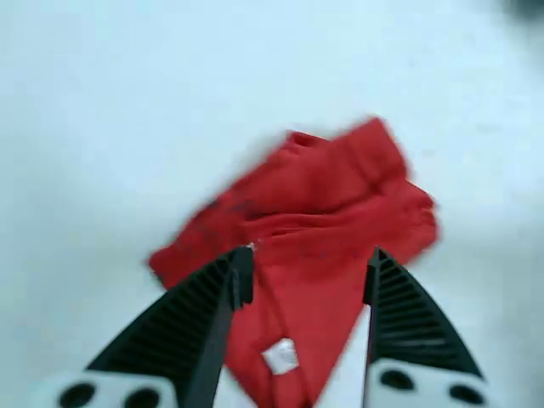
distance from the spot at pixel column 263, row 345 to the spot at pixel column 537, row 29 (millimeters): 240
estimated 3D distance, the spot at pixel column 119, row 195 to the spot at pixel column 466, row 56 (millimeters): 222
the spot at pixel column 263, row 345 camera range (millimeters): 247
camera distance the spot at pixel column 65, row 216 minus the spot at pixel column 466, row 56 (millimeters): 45
